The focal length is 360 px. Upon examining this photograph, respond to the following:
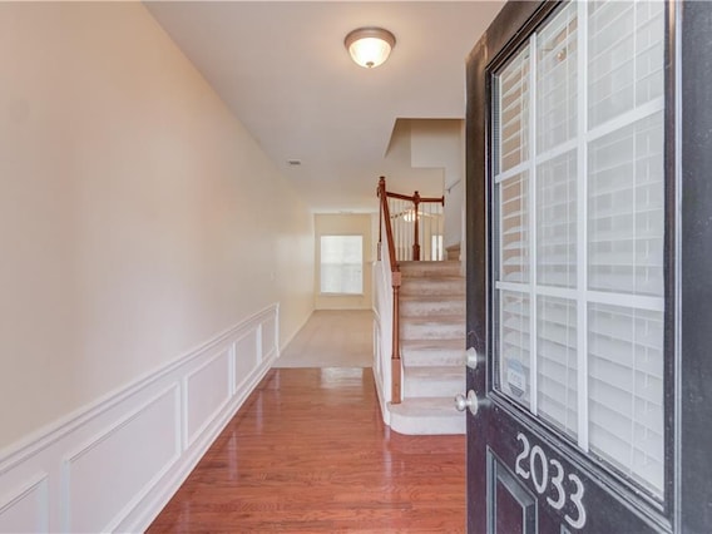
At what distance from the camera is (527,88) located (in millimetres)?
892

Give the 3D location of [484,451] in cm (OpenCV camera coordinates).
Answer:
(37, 54, 104)

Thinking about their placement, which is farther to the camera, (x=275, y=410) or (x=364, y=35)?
(x=275, y=410)

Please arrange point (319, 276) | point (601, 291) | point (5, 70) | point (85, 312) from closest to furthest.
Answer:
1. point (601, 291)
2. point (5, 70)
3. point (85, 312)
4. point (319, 276)

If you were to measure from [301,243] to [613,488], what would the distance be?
713cm

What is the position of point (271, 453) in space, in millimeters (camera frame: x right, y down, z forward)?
(-593, 1307, 2536)

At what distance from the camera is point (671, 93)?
20.0 inches

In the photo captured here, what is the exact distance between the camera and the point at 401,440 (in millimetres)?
2689

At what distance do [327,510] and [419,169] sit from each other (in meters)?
4.65

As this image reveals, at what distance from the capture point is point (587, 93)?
2.30ft

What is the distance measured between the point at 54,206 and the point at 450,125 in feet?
13.7

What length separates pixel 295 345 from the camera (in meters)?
5.70

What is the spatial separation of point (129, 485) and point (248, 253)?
90.5 inches

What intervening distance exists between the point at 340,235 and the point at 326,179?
4213 mm

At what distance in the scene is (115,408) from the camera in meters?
1.58

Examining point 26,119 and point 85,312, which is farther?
point 85,312

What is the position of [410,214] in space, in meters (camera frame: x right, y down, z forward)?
(0.95, -0.90, 6.21)

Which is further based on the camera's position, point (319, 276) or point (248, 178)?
point (319, 276)

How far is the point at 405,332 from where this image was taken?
350cm

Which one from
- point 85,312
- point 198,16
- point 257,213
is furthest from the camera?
point 257,213

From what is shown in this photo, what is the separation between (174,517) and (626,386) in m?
2.23

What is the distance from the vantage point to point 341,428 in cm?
290

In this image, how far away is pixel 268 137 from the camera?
12.0 feet
